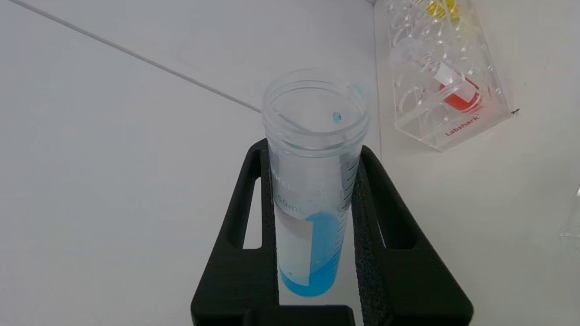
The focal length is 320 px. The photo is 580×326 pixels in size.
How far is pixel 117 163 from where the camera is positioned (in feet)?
0.938

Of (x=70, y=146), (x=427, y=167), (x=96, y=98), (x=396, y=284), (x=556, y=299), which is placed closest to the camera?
(x=396, y=284)

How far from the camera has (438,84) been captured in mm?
309

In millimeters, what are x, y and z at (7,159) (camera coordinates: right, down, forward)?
(-223, -3, 245)

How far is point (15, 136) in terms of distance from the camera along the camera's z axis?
254 mm

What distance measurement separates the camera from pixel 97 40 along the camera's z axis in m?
0.324

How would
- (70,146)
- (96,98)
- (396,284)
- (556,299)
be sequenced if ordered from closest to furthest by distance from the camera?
(396,284) → (556,299) → (70,146) → (96,98)

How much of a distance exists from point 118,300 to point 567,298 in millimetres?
334

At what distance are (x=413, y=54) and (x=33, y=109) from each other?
1.121 feet

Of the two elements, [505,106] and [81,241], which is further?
[505,106]

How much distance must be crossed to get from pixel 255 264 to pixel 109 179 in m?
0.251

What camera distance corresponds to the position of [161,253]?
0.275 m

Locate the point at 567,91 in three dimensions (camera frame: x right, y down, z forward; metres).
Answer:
(0.243, -0.063, 0.285)

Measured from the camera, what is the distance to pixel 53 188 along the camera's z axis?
0.253 meters

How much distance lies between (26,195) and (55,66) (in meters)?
0.126

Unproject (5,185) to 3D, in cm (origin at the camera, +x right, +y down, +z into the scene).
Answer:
(-21.9, 1.8, 23.8)

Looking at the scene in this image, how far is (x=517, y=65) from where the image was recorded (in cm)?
33.4

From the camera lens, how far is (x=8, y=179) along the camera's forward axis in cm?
24.0

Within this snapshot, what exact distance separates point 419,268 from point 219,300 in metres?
0.045

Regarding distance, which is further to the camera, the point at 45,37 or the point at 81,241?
the point at 45,37

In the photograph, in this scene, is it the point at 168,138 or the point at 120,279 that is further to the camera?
the point at 168,138

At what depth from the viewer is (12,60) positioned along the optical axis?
0.275 metres

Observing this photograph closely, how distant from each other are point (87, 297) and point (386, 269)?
0.811 ft
